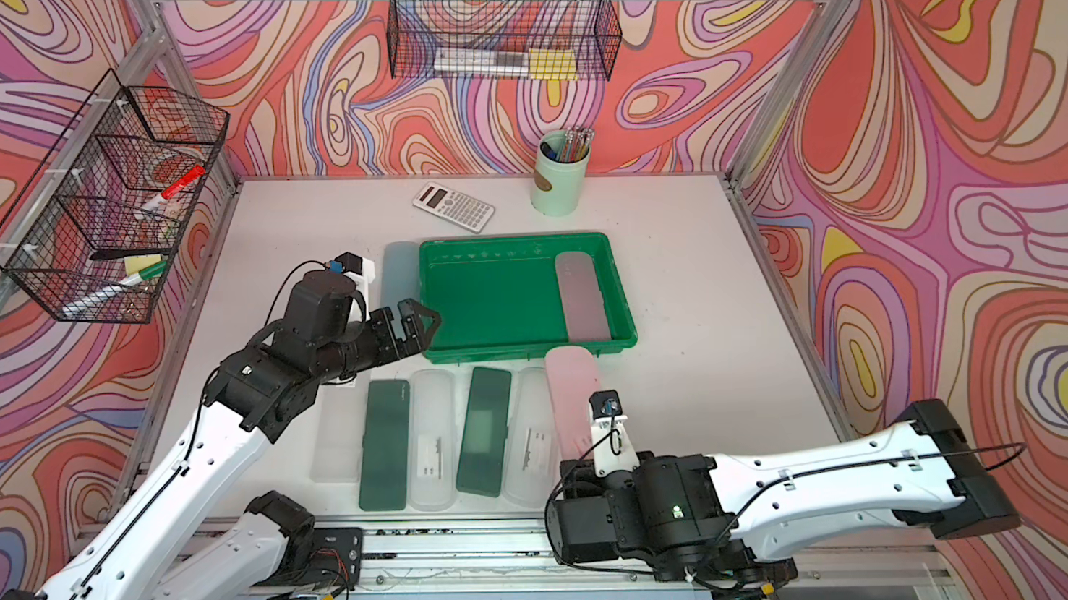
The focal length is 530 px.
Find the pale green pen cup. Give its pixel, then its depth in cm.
(558, 186), 109.8 cm
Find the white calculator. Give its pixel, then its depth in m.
(453, 207), 1.158 m
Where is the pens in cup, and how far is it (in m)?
(573, 147), 1.071 m
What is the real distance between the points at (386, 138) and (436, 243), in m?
0.301
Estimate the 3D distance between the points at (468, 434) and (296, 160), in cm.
73.5
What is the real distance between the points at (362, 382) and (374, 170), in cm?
54.1
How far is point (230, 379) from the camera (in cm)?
49.9
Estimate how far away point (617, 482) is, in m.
0.585
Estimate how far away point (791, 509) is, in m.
0.439
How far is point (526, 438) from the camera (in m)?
0.843
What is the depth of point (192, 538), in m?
0.457
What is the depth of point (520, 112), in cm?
114.3
